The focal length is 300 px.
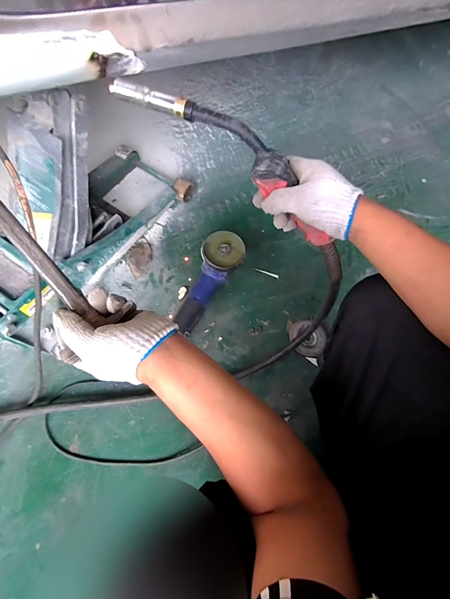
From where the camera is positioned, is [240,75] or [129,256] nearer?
[129,256]

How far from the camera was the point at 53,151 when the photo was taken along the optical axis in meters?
0.54

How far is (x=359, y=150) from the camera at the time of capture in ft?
3.39

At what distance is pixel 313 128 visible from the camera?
1058mm

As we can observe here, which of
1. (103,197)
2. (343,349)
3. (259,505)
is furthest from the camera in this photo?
(103,197)

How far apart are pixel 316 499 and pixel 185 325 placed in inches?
19.12

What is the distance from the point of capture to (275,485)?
32.2 centimetres

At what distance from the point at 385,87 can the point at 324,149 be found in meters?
0.42

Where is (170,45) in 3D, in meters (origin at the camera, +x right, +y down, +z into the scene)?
(-0.074, -0.343, 0.410)

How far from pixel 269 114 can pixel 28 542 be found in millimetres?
1352

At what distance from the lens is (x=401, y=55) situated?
3.894 ft

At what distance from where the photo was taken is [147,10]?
0.38 meters

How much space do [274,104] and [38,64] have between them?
924mm

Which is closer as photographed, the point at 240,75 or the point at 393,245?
the point at 393,245

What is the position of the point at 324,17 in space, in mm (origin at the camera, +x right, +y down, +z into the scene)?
(153, -434, 468)

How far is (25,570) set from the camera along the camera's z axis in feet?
1.97

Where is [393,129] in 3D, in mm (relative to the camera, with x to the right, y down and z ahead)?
(593, -598, 1069)

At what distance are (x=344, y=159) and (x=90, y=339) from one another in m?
1.02

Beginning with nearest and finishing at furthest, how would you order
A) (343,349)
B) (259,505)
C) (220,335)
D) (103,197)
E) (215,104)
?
(259,505) < (343,349) < (220,335) < (103,197) < (215,104)

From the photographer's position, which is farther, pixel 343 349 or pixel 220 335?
pixel 220 335

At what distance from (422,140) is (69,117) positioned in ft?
3.66

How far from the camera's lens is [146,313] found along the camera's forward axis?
374 mm

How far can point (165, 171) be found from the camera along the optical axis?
3.136ft
